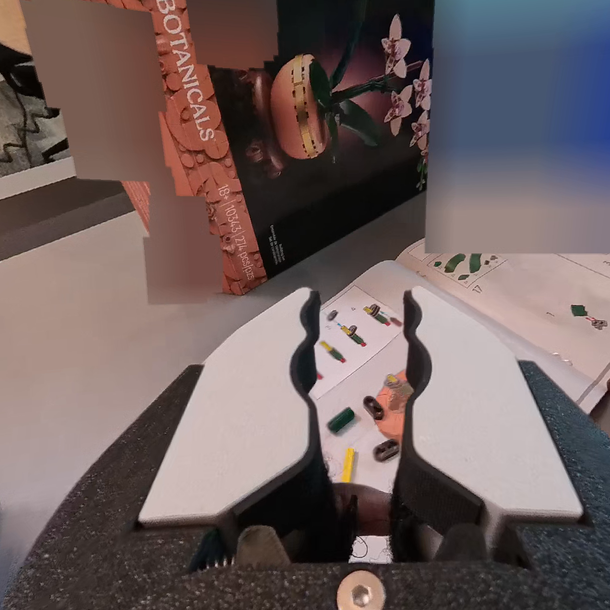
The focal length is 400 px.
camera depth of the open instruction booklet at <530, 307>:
10 inches
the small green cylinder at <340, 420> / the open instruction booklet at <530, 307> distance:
6 inches
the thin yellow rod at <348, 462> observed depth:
8 inches
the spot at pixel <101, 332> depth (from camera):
12 inches
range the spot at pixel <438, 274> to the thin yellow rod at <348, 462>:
6 inches
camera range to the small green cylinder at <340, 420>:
9 inches
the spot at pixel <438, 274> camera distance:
12 inches
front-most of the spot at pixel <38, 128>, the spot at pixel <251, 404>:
The spot at pixel <251, 404>
